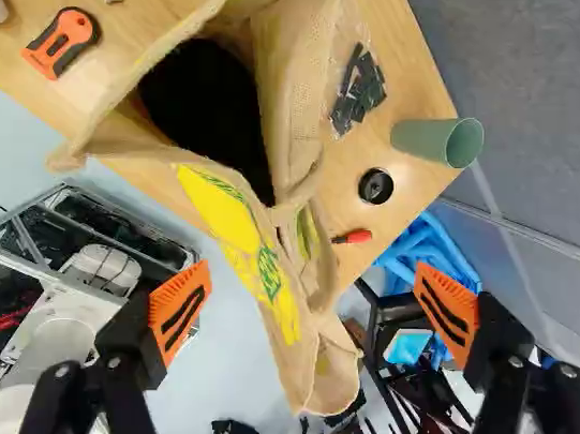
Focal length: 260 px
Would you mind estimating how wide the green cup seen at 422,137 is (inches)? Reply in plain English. The true width of the green cup seen at 422,137 is 3.1 in.
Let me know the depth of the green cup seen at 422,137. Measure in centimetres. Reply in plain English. The green cup seen at 422,137 has a depth from the camera of 47.9 cm.
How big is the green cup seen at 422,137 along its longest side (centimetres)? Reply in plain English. At its longest, the green cup seen at 422,137 measures roughly 17.1 cm.
